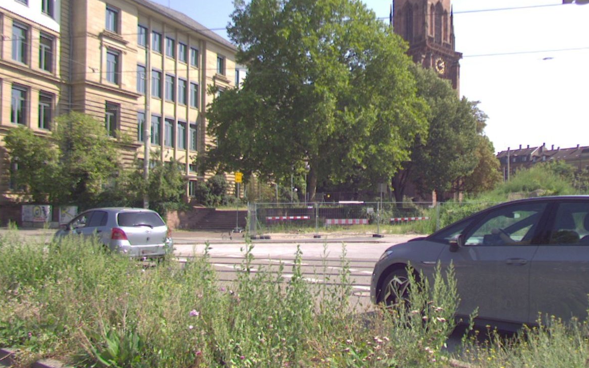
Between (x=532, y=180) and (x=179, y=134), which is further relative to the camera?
(x=179, y=134)

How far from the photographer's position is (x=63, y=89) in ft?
143

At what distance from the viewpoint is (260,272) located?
1250 cm

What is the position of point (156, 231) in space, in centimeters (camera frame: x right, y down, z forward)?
(-310, 107, 1198)

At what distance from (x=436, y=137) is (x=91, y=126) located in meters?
29.2

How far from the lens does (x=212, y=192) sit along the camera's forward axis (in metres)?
53.9

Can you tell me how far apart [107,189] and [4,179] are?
25.3 ft

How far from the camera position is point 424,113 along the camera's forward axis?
139 feet

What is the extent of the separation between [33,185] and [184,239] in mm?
28551

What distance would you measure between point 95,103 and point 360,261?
3550 cm

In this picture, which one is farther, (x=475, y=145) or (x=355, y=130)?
(x=475, y=145)

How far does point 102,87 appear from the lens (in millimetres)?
44503

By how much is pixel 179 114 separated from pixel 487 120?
46.8 metres

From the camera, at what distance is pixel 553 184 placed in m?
42.8

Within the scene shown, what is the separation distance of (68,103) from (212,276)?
37.0 meters

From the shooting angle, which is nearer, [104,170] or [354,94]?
[104,170]

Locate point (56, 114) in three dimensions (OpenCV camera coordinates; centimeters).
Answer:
(-1882, -531, 4303)

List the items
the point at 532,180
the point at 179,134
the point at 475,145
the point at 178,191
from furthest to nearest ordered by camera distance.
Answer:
the point at 179,134 → the point at 475,145 → the point at 532,180 → the point at 178,191

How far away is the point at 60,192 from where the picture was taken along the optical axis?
35201 millimetres

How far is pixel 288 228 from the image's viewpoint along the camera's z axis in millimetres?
38904

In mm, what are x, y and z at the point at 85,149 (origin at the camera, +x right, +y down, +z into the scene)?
(-14233, -2276, 36905)

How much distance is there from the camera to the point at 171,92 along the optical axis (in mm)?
53365

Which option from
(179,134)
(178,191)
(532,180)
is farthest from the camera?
(179,134)
